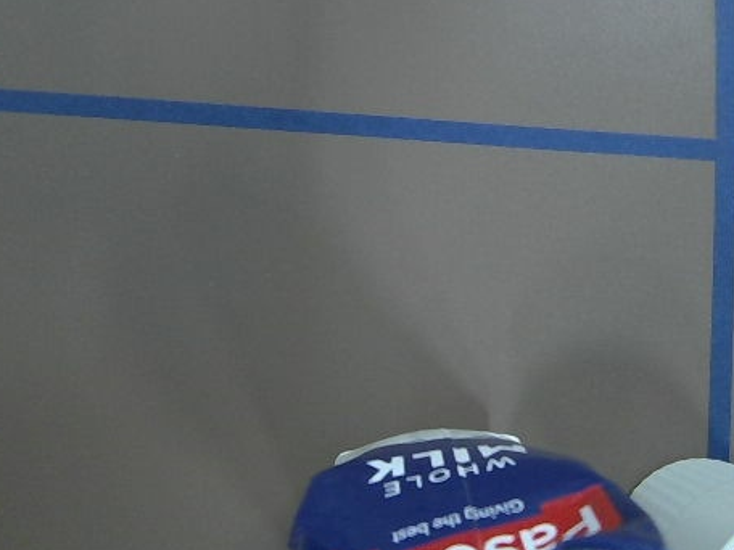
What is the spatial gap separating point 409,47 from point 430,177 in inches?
2.37

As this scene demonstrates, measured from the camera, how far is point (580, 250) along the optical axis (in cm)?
32.6

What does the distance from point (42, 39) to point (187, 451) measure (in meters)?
0.192

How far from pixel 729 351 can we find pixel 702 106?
0.110m

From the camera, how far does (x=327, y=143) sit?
33.2 centimetres

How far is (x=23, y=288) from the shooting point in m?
0.332

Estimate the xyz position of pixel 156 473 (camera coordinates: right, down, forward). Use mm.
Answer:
(-88, 84, 325)

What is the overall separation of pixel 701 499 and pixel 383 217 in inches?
6.59

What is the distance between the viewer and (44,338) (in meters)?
0.330

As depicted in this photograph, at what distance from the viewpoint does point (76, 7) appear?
34.0cm

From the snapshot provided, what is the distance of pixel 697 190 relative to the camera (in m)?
0.325

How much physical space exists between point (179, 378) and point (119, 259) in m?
0.058

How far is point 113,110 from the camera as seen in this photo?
336mm

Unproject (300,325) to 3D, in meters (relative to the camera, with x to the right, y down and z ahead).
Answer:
(-0.029, 0.022, 0.327)

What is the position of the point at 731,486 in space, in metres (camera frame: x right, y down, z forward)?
(0.130, 0.076, 0.262)

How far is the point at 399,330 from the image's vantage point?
326 mm

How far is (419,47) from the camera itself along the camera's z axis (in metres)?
0.333

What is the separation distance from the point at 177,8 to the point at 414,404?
205mm
